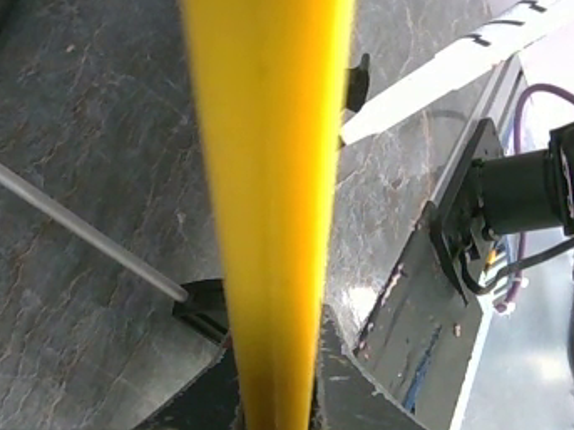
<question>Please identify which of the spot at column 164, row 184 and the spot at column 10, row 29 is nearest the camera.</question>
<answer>The spot at column 10, row 29.</answer>
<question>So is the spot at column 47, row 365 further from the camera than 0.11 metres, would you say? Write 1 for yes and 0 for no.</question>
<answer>1</answer>
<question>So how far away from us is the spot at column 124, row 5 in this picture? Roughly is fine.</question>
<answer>0.25 metres.</answer>
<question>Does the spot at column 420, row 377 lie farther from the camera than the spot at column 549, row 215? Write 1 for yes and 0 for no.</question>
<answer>0</answer>
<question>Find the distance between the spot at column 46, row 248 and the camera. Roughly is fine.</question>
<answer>0.21 metres.</answer>
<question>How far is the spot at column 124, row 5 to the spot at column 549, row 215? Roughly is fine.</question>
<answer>0.36 metres.</answer>
